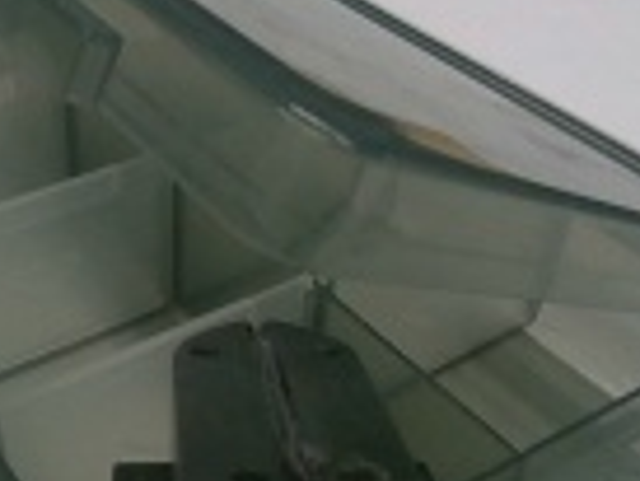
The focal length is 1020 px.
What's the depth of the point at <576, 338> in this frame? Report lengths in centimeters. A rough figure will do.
23 centimeters
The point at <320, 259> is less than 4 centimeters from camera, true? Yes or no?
No
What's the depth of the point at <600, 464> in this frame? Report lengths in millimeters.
157 millimeters
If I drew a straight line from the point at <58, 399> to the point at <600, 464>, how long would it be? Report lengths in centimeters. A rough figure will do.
8 centimeters
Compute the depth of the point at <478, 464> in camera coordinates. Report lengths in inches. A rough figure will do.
6 inches
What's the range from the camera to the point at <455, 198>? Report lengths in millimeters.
90 millimeters
